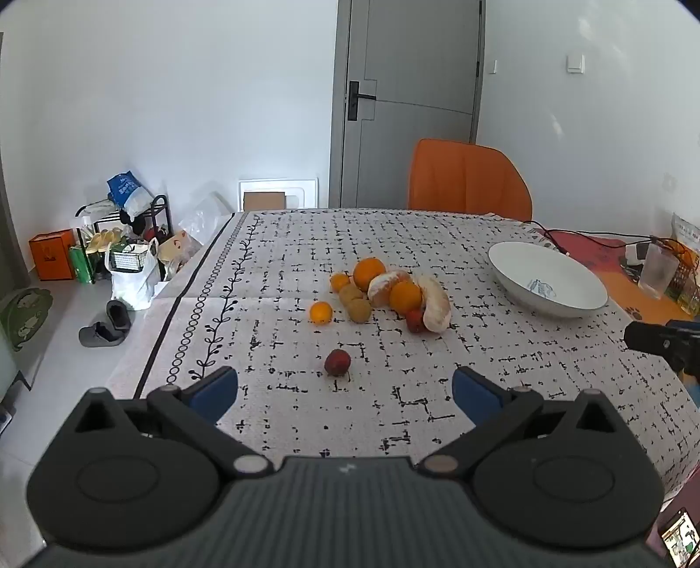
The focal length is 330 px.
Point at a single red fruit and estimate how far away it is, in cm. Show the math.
Location: (337, 361)
Edge pixels: (332, 376), (343, 350)
Size in the image = √((343 - 332)² + (376 - 350)²) = 28 px
Actual size ≈ 2.5 cm
Distance from the camera = focal length × actual size / size in the image = 330 × 2.5 / 28 = 29.5 cm
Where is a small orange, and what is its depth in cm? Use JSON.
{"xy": [320, 313], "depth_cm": 34.4}
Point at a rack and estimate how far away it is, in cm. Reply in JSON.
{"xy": [166, 211], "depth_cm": 174.0}
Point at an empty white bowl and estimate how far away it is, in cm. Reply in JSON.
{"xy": [547, 280], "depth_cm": 45.9}
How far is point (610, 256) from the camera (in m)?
0.634
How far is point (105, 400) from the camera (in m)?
0.068
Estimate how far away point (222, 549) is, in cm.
3.5
